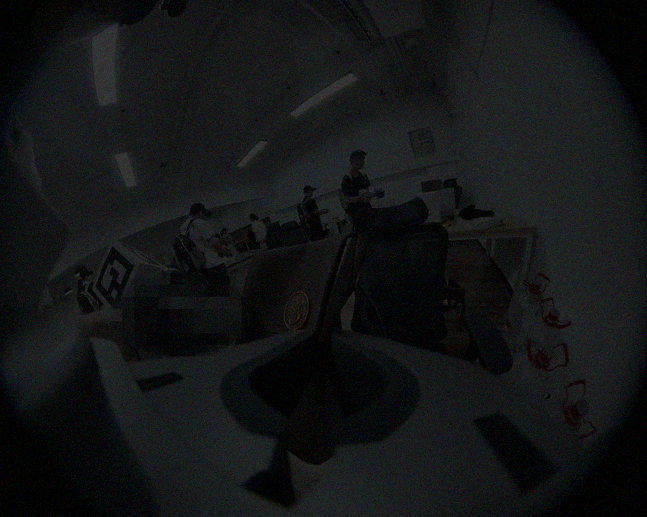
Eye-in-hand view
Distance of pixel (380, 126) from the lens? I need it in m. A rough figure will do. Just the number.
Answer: 2.4
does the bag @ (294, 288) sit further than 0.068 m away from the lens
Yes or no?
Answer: Yes.
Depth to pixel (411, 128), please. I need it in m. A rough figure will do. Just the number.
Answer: 2.2
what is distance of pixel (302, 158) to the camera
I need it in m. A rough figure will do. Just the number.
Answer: 3.7
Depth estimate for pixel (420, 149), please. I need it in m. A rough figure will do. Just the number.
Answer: 2.3
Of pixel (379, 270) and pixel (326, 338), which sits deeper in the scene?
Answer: pixel (379, 270)
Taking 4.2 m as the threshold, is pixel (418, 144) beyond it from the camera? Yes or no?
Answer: No.
